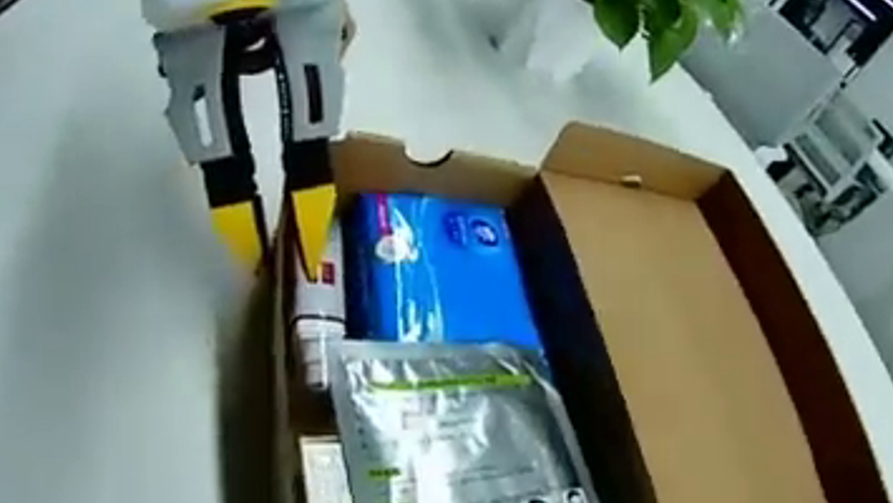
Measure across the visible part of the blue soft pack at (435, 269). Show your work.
True span ~ 10.0 cm
Opposite edges: (354, 265), (519, 274)
Span in pixels = sqrt((519 - 354)**2 + (274 - 265)**2) = 165 px
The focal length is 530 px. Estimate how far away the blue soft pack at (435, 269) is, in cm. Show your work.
Distance = focal length * true span / span in pixels = 530 * 10.0 / 165 = 32.1 cm
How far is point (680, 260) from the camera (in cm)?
34.0
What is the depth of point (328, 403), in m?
0.23
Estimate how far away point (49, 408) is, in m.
0.20
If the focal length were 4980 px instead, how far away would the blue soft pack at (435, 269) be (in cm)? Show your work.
Distance = focal length * true span / span in pixels = 4980 * 10.0 / 165 = 301.8 cm
